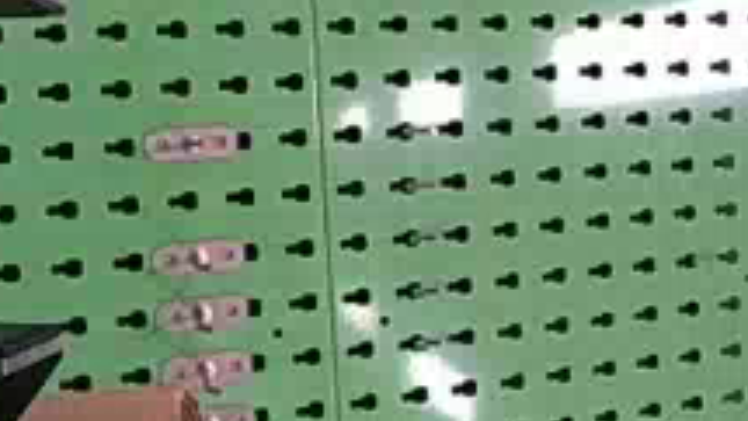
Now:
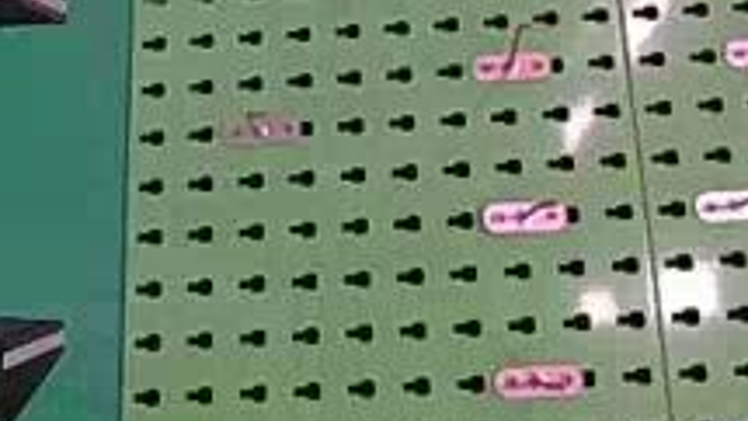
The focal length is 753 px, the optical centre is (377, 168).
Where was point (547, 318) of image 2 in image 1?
[203, 81]
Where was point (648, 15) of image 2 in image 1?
out of view
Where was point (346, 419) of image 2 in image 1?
out of view
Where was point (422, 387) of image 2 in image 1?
[68, 153]
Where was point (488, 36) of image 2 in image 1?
out of view
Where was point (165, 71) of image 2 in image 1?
out of view
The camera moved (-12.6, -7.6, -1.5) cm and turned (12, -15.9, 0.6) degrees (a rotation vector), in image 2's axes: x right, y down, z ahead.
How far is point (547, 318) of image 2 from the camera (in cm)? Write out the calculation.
Same point in image 1: (203, 81)
Lens distortion: small
With the camera's turn undone = (203, 81) rotated by (-12, 15.9, -0.6) degrees = (416, 241)
Shift in x = 416 - 547 = -131 px
Pixels from centre = 416 - 377 = 39 px
Depth = (focal length · move right - pixels from centre · move ahead) / shift = (753 · (-12.6) - 39 · (-1.5)) / (-131) = (-9487.8 - (-58.5)) / (-131) = -9429.3 / (-131) = 72.0 cm
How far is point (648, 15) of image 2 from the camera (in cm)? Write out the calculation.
Same point in image 1: out of view, so can't triangulate
Depth by eye ≈ 79.1 cm
